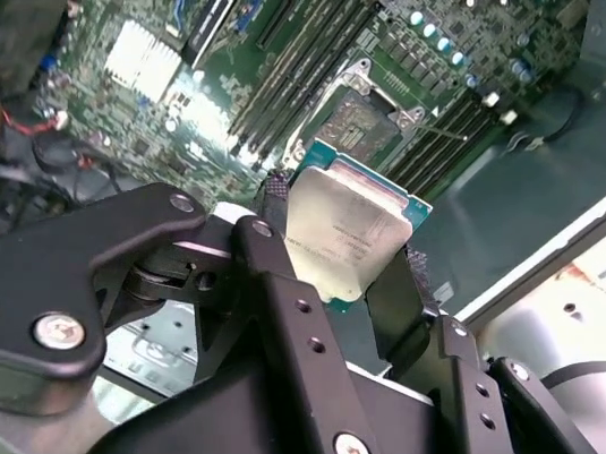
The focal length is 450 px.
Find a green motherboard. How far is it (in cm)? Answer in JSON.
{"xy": [206, 93], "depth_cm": 34.5}
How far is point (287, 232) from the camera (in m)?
0.146
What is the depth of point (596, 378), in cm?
36.8
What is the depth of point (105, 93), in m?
0.348
